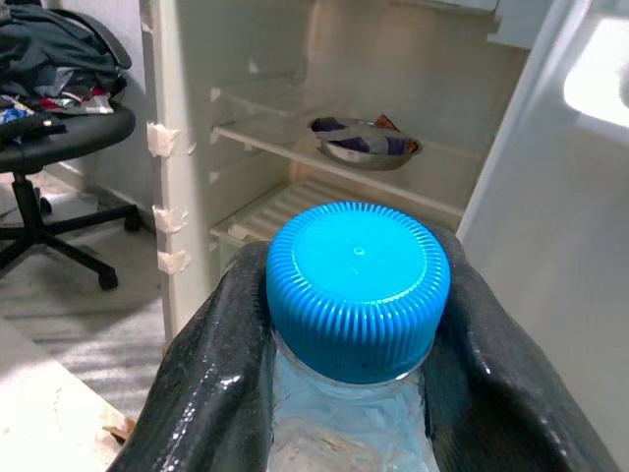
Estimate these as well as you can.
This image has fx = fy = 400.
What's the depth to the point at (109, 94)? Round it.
The point at (109, 94) lies at roughly 105 cm from the camera.
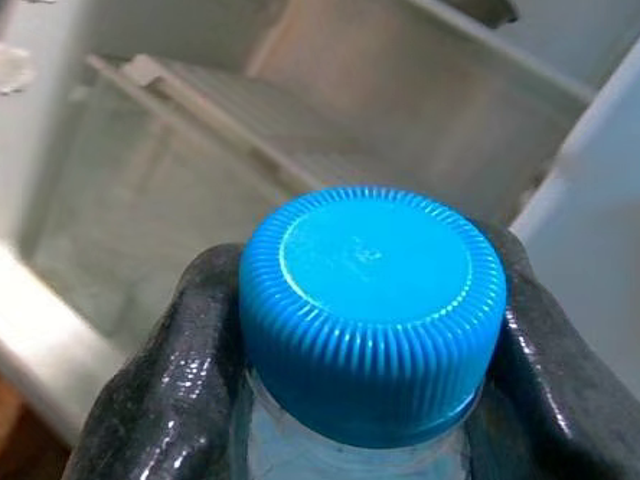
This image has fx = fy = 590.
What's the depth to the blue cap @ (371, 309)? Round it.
The blue cap @ (371, 309) lies at roughly 6 cm from the camera.
